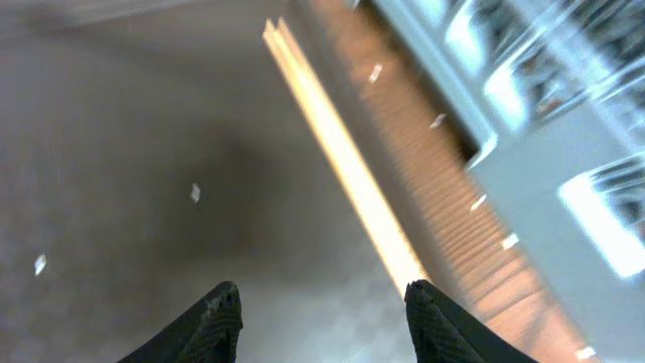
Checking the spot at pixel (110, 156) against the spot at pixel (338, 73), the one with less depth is the spot at pixel (110, 156).
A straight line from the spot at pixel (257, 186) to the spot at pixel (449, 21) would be 15.4 cm long.
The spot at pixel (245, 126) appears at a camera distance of 21.4 cm.
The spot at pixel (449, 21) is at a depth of 19.5 cm.
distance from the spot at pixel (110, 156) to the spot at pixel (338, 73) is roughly 15.8 cm
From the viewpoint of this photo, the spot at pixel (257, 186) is 20.4 cm away.
